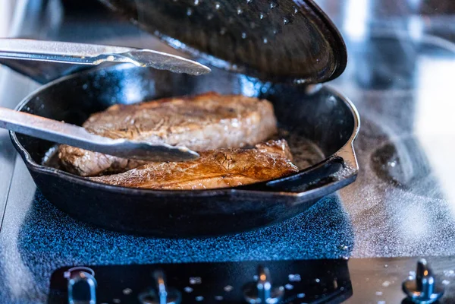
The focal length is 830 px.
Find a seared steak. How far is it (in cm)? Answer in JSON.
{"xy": [174, 128], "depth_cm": 83.4}
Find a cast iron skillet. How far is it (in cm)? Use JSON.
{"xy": [199, 204], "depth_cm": 63.9}
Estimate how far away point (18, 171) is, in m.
0.810
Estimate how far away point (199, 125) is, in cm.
84.1
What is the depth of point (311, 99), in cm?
89.5
